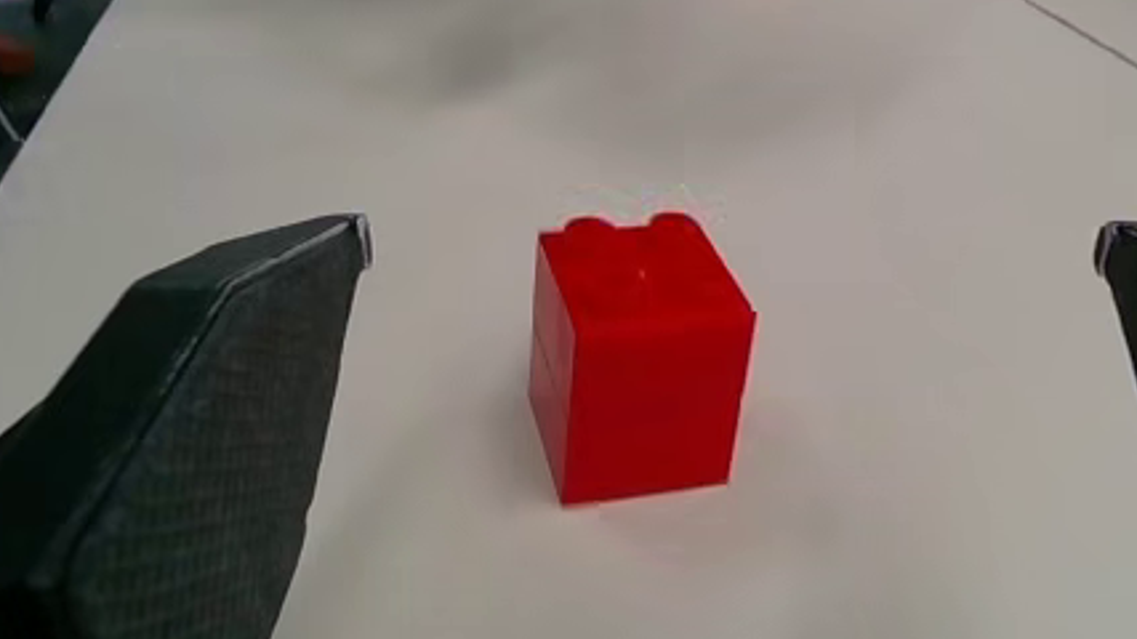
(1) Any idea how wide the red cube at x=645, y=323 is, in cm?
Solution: About 3.9 cm.
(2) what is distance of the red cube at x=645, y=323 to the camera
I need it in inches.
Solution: About 6.8 in.
